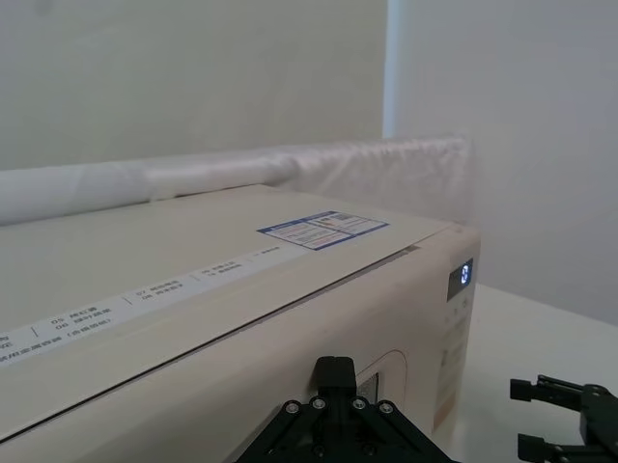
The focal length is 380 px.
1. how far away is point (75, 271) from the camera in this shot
22.3 cm
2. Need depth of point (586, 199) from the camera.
74.5 cm
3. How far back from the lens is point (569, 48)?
70.9 cm
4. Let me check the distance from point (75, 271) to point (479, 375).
49.6 cm
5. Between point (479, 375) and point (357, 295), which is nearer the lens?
point (357, 295)
